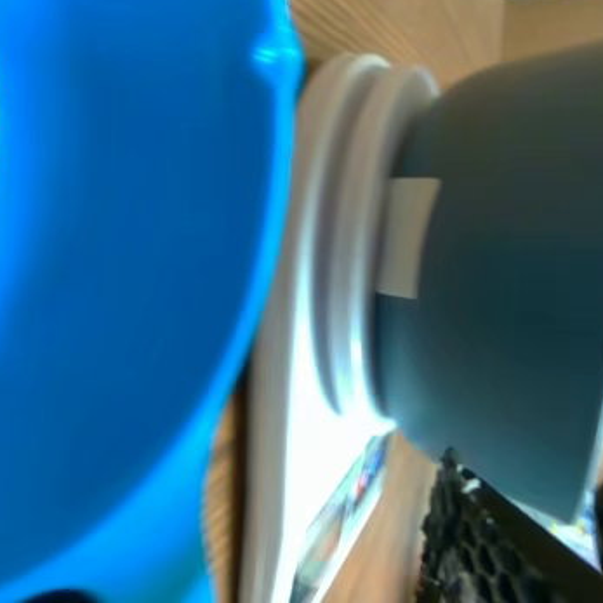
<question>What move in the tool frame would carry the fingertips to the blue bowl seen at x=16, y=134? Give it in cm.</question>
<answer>left 4.7 centimetres, up 5.4 centimetres, forward 2.9 centimetres</answer>
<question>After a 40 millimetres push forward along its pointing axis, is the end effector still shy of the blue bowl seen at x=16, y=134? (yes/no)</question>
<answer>no</answer>
